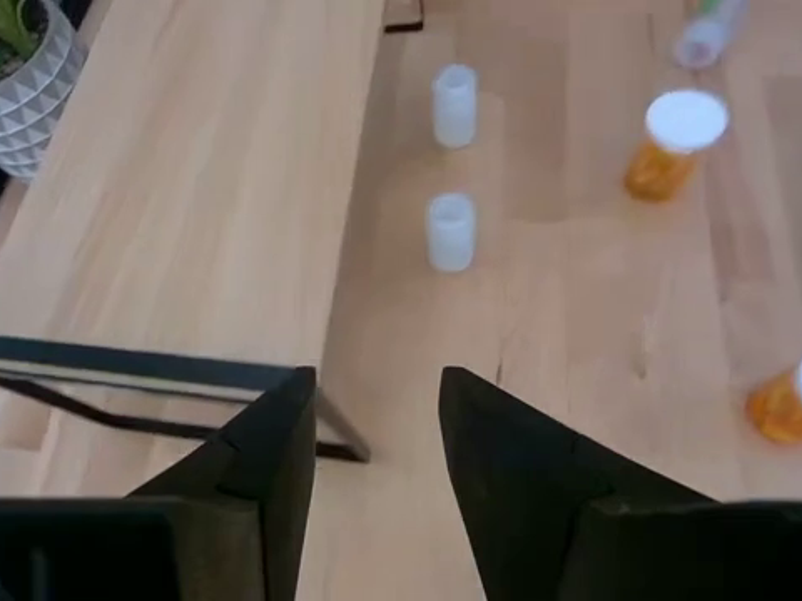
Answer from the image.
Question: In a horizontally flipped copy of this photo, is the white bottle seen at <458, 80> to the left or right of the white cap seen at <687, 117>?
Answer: right

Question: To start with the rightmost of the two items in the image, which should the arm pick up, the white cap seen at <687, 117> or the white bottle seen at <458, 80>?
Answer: the white cap

